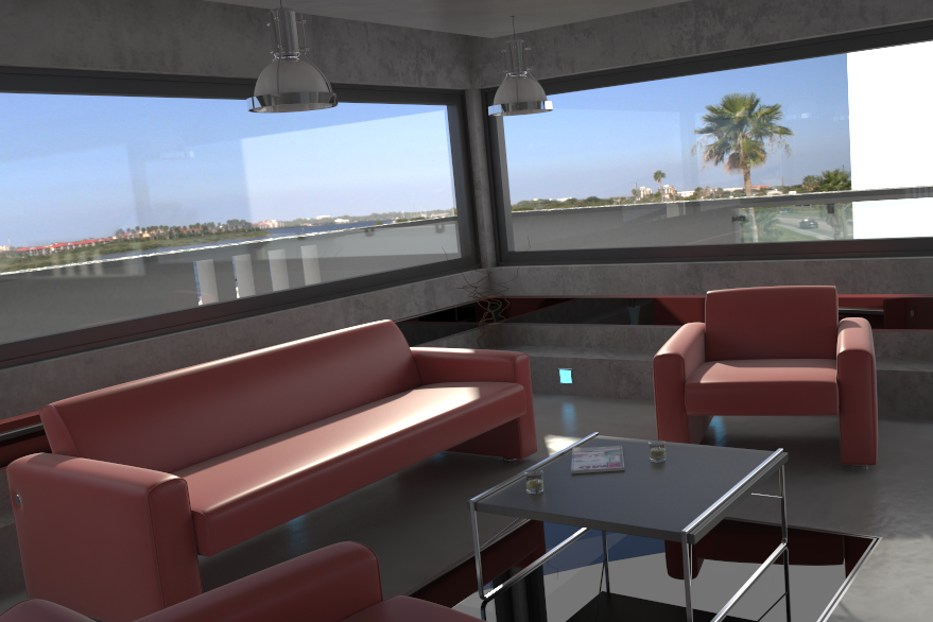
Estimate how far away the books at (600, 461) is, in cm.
418.3
